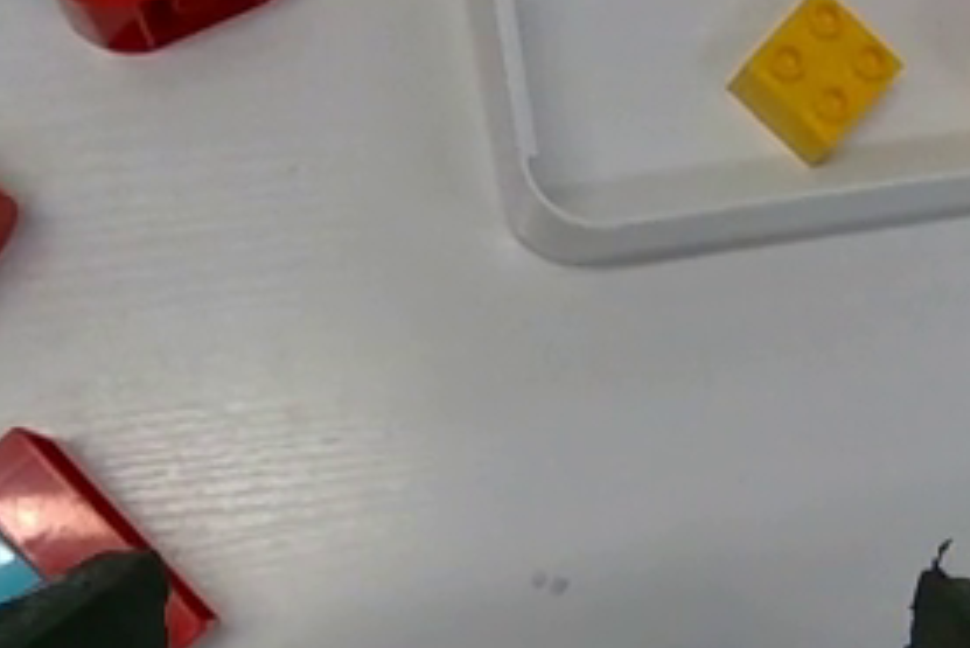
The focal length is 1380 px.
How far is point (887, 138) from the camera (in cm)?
38.1
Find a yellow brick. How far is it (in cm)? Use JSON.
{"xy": [821, 68], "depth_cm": 36.2}
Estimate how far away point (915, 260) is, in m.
0.382
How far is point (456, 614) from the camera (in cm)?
35.4
